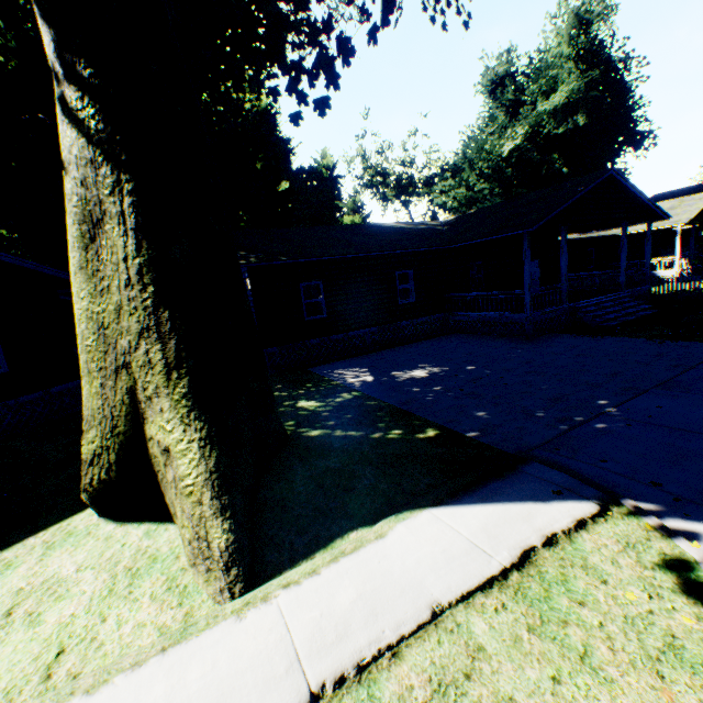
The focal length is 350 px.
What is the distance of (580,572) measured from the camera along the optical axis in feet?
11.7

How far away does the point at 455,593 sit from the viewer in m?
3.53

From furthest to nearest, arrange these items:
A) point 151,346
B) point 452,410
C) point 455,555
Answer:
point 452,410 > point 151,346 > point 455,555

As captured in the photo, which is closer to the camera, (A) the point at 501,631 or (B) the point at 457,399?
(A) the point at 501,631

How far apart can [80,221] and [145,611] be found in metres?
5.38

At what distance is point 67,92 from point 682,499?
9.89m

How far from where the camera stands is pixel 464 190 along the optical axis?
46.6m

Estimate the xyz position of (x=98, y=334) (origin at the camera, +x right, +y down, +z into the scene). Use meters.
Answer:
(-3.89, -0.26, 5.40)

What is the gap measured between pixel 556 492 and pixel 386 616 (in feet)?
9.63

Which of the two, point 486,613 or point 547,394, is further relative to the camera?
point 547,394

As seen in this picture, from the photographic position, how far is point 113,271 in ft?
17.1

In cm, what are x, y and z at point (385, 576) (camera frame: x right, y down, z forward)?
(37, 246, 385)

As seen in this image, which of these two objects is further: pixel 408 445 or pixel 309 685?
pixel 408 445

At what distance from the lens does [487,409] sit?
323 inches

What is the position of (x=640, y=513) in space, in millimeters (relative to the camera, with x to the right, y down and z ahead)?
(3506, 1963, 4258)

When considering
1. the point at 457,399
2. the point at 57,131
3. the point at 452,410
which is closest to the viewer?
the point at 452,410

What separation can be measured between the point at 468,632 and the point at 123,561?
444 cm

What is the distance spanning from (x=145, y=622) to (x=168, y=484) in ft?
5.41

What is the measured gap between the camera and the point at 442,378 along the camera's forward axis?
36.2ft

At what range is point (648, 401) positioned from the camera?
24.5ft

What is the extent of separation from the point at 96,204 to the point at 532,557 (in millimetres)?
7338

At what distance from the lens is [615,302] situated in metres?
16.7

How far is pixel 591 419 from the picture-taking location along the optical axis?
23.0 feet
